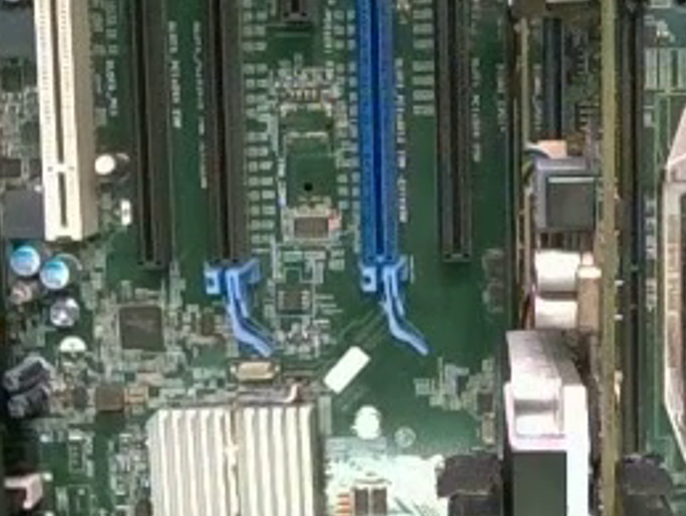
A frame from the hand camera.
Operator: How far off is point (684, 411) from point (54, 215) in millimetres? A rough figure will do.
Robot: 177 mm
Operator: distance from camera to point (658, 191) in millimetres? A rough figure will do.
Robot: I'd estimate 277 mm.
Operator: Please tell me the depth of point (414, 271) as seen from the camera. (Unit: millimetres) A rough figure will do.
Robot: Around 288 mm.
